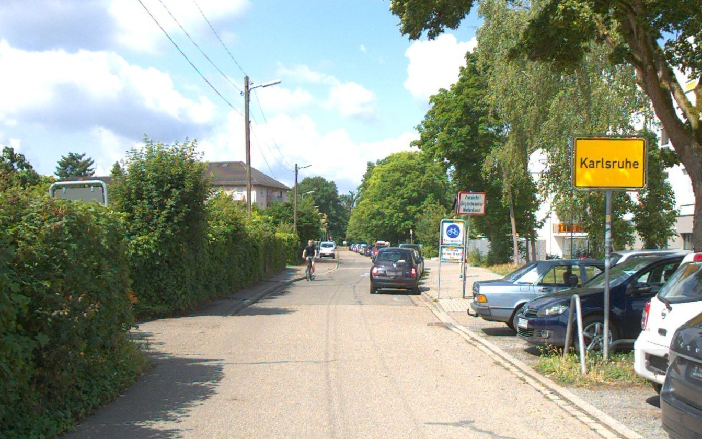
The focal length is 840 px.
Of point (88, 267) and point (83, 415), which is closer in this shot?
point (83, 415)

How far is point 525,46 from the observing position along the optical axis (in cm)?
1425

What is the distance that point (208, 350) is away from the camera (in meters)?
12.2

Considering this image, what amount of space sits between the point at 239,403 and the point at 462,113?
4082 cm

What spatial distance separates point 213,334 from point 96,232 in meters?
6.82

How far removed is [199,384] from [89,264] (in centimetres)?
178

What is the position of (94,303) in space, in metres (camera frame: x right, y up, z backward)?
(-2.48, -0.78, -8.19)

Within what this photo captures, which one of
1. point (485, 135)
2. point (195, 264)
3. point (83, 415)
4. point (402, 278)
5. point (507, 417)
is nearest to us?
point (83, 415)

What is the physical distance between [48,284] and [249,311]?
44.6ft

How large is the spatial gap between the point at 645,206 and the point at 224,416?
2128cm

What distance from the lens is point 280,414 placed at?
7.81 meters

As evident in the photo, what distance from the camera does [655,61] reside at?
11.0 metres

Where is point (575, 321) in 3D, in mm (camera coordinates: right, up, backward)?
(3175, -1376, -11845)

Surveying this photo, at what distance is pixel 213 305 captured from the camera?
20.5 metres

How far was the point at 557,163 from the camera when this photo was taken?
2604cm

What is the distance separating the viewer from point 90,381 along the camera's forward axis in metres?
8.10

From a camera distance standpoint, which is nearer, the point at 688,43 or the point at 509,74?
the point at 688,43

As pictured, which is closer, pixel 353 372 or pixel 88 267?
pixel 88 267

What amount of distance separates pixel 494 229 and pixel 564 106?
32410mm

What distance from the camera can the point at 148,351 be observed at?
12035 mm

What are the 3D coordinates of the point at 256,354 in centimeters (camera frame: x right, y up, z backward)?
(-136, -185, -1216)

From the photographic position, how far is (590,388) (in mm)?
9623

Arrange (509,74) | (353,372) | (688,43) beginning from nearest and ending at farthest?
(353,372) → (688,43) → (509,74)
